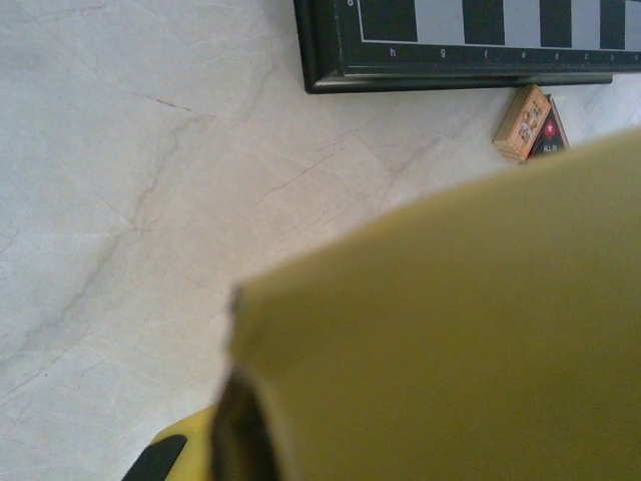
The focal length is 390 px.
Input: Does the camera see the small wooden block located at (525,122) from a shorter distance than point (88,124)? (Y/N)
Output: N
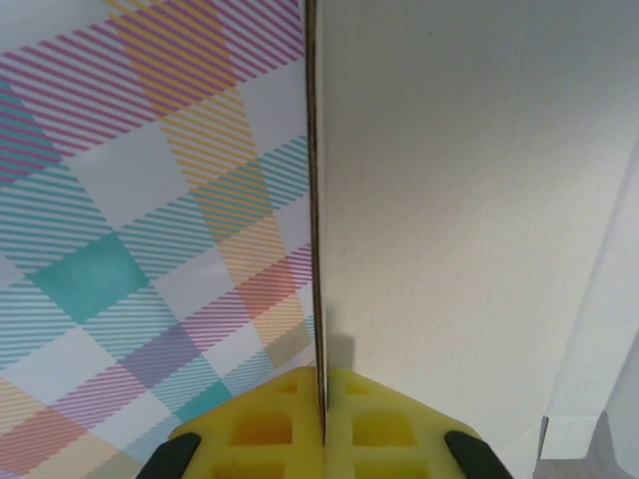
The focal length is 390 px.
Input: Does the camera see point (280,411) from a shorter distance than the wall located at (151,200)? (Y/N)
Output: Y
